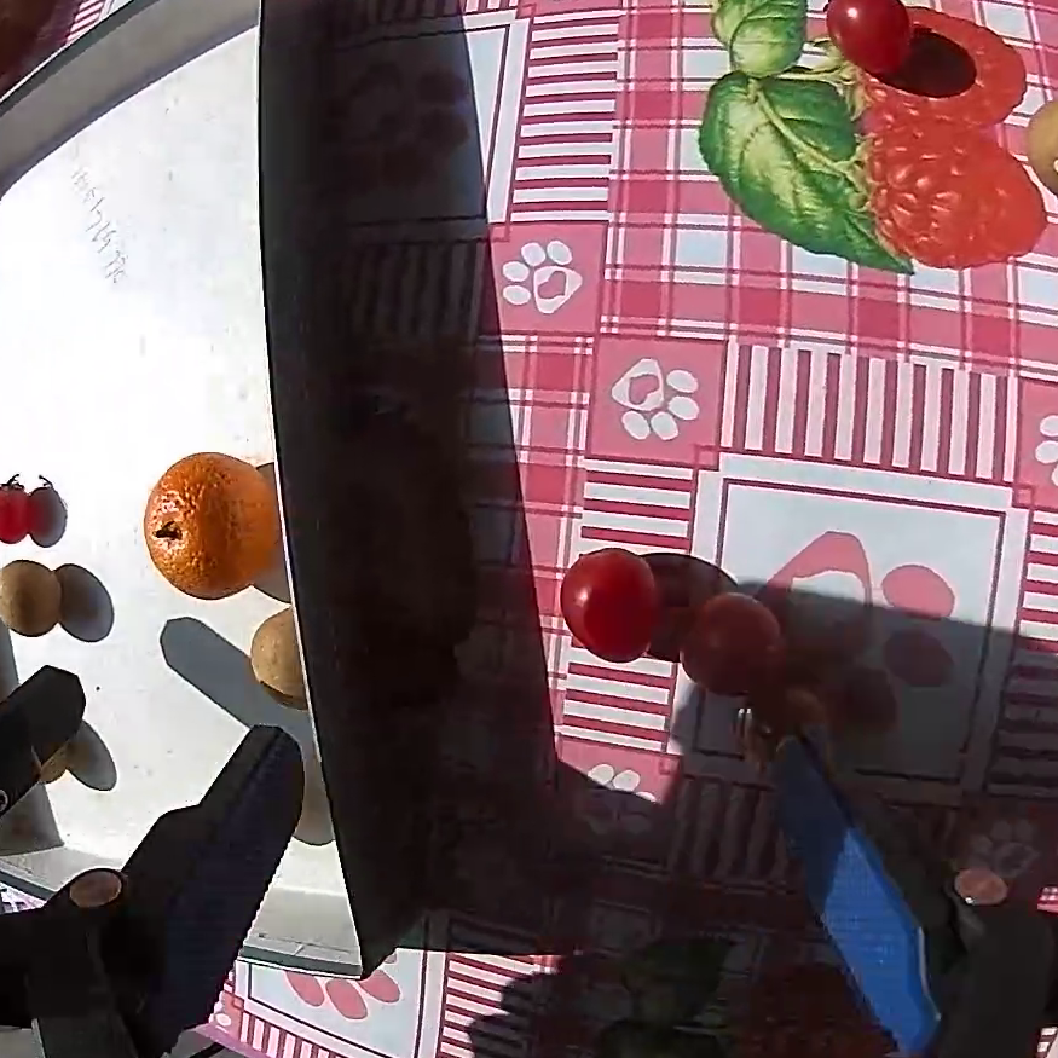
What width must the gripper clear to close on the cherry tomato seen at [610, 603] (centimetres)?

2.0 cm

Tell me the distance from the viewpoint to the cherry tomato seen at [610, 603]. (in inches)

5.9 in

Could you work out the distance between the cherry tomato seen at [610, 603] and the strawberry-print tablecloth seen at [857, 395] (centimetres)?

7.0 cm

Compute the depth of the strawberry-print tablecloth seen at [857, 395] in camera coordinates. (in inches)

5.8 in

